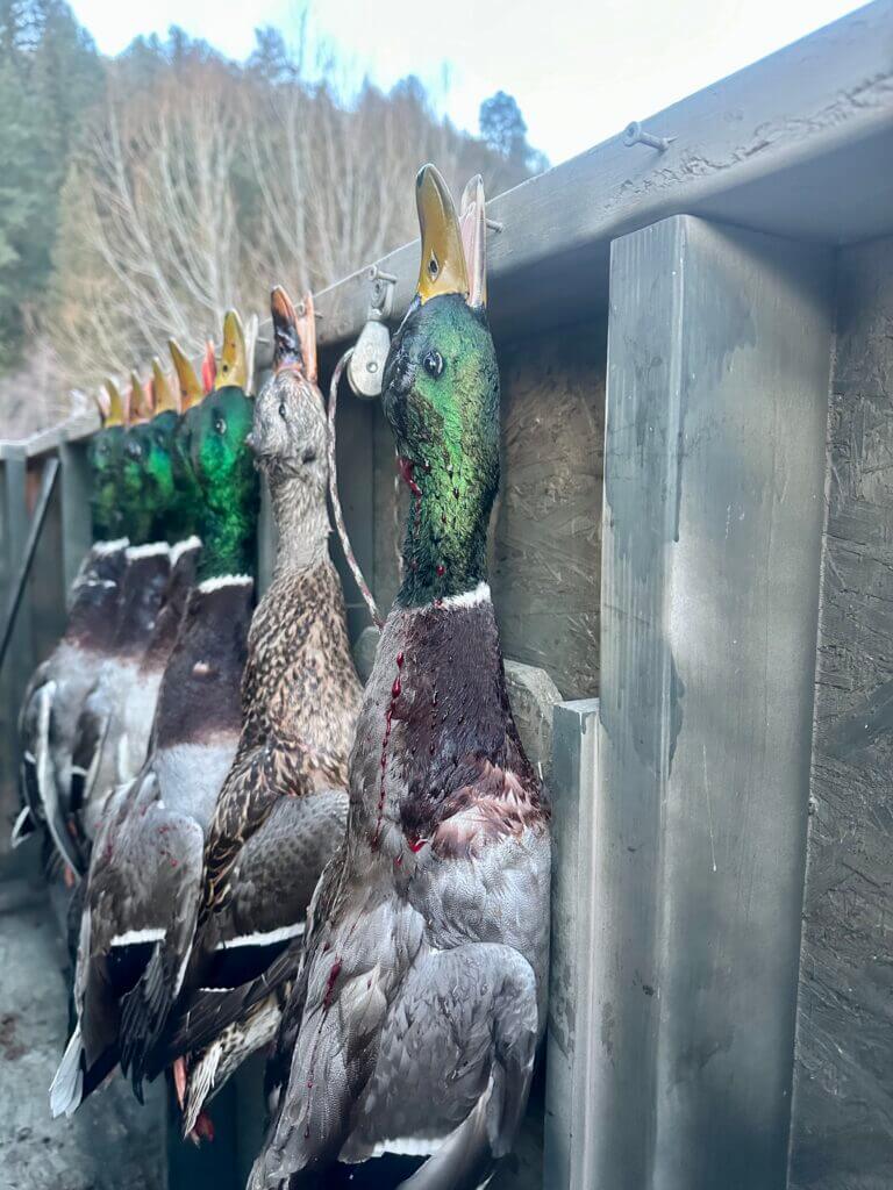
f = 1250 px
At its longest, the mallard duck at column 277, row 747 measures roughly 0.484 metres.
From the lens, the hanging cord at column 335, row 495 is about 0.718 metres away.
